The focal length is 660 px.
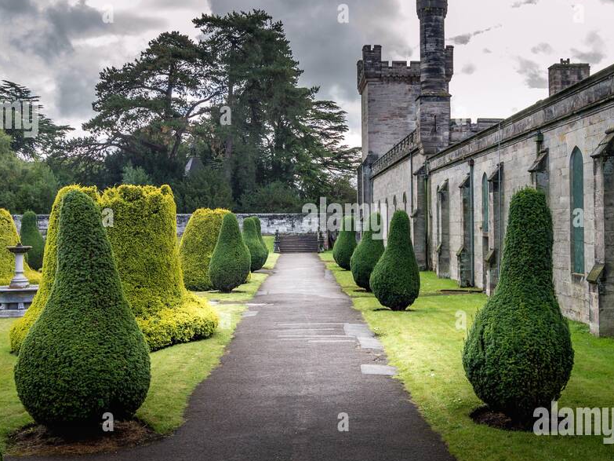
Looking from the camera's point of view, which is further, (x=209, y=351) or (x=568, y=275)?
(x=568, y=275)

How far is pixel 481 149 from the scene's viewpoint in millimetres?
24994

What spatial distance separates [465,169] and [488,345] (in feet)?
66.5

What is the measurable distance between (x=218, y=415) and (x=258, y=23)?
2224 inches

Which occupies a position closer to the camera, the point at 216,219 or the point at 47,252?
the point at 47,252

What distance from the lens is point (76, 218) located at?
8825mm

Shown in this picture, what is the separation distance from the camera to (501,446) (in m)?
7.60

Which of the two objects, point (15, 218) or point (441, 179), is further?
point (15, 218)

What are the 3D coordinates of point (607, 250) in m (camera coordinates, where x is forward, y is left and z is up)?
(14.52, -6.82, -0.46)

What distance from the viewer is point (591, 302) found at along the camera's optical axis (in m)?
15.0

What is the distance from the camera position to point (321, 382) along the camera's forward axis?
11.3 meters

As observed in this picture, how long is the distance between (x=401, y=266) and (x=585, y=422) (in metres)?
11.2

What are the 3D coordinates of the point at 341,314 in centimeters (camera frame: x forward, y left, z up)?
(1953, -104, -252)

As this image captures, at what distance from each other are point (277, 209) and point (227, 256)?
123ft

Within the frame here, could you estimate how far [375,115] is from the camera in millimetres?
54445

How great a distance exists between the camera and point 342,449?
25.5ft

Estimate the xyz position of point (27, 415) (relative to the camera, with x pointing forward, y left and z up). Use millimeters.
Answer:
(9526, 3983, -2652)

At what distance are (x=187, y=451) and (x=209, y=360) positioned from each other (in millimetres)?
5513

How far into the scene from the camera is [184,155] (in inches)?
2456

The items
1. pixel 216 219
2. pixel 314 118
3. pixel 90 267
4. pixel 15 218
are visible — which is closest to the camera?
pixel 90 267

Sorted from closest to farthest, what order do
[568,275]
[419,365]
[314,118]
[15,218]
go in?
[419,365]
[568,275]
[15,218]
[314,118]

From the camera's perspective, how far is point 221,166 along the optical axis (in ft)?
209

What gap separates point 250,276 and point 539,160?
18125 mm
